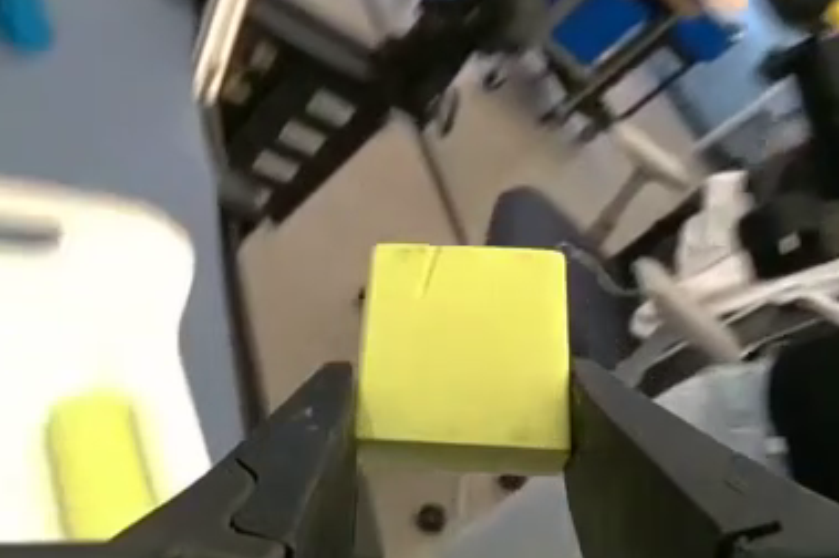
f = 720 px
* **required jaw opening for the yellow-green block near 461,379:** 0.029 m
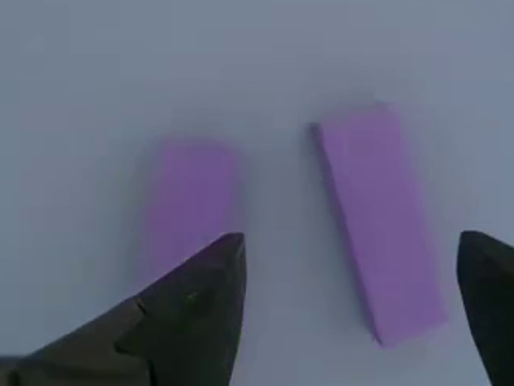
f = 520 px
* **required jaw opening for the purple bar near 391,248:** 0.029 m
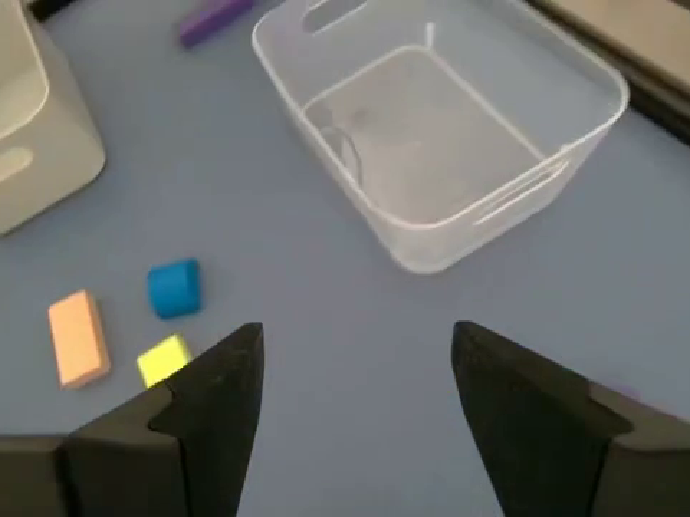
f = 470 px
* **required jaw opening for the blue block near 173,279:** 0.033 m
